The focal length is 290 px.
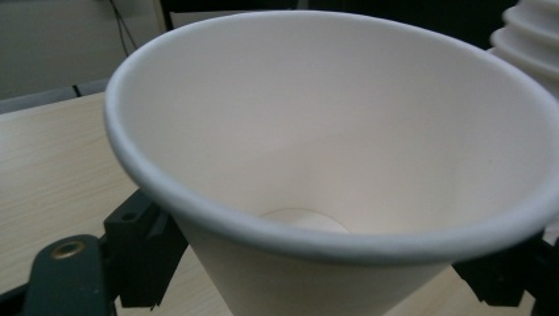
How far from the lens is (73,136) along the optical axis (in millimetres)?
294

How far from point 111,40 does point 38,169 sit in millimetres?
1241

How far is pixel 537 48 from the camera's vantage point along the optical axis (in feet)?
0.430

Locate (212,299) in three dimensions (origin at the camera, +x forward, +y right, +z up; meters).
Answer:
(0.172, -0.040, -0.086)

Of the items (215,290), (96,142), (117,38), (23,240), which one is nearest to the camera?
(215,290)

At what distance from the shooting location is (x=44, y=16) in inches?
42.69

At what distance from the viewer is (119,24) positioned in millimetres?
1224

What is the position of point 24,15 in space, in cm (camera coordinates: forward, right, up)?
(105.4, -94.1, 52.9)

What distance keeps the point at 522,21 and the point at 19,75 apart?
61.33 inches

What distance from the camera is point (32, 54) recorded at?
112.7cm

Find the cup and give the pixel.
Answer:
[330,132]

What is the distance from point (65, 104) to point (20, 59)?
113.2cm

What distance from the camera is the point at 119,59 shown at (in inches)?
51.57

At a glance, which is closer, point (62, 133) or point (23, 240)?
point (23, 240)

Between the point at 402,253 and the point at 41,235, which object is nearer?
the point at 402,253

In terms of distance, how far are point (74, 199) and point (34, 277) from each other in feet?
0.696

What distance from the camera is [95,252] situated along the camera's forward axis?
0.060 m

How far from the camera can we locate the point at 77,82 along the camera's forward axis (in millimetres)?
1264
